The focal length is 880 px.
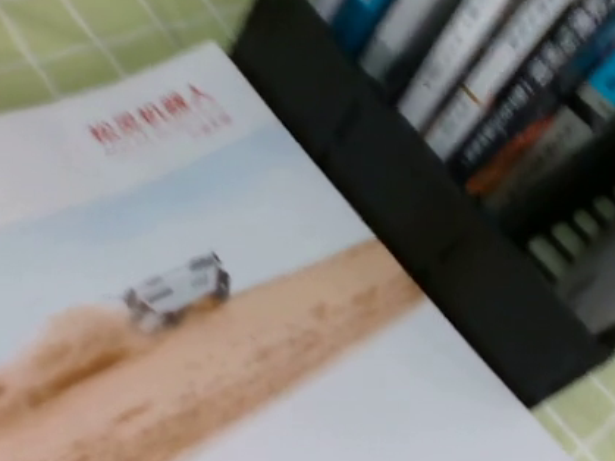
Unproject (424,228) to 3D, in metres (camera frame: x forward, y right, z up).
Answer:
(0.403, 0.054, 0.001)

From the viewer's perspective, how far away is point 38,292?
1.165ft

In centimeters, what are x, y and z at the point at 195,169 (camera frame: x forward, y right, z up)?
(41.5, -5.2, 2.8)

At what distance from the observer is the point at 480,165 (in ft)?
1.412

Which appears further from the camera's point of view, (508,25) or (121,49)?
(121,49)

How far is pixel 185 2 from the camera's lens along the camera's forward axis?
0.498 meters

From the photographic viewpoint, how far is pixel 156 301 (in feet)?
1.214

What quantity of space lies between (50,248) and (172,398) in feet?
0.264

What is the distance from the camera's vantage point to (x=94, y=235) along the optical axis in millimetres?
378

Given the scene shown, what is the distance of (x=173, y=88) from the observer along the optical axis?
43.7cm

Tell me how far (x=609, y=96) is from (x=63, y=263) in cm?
25.6

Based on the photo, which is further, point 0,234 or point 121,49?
point 121,49

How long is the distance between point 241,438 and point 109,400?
2.10 inches

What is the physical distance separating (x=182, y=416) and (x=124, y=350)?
0.116 feet

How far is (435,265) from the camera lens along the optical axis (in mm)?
406

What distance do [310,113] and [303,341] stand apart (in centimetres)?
12.1

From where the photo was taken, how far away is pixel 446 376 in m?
0.396

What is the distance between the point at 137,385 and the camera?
0.347 metres

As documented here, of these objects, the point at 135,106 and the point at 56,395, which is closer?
the point at 56,395

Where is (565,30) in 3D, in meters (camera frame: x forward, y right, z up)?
(0.370, 0.108, 0.084)

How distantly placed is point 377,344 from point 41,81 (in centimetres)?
20.4
